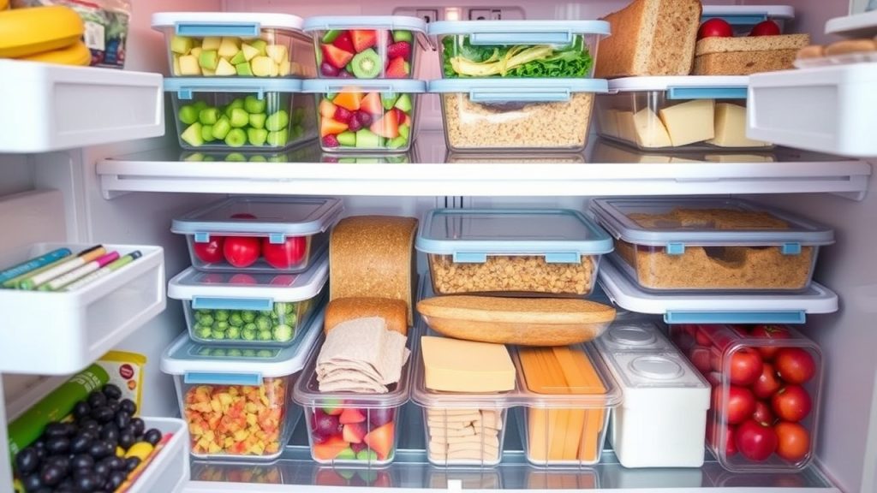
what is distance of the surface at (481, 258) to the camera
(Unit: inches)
It's 38 in away.

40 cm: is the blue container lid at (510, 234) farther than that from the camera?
Yes.

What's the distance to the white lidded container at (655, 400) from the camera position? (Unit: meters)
Roughly 0.93 m.

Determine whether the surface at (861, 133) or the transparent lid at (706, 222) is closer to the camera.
It's the surface at (861, 133).

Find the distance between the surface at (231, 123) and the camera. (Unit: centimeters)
97 cm from the camera.

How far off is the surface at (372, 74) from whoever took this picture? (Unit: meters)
Estimated at 0.95 m.

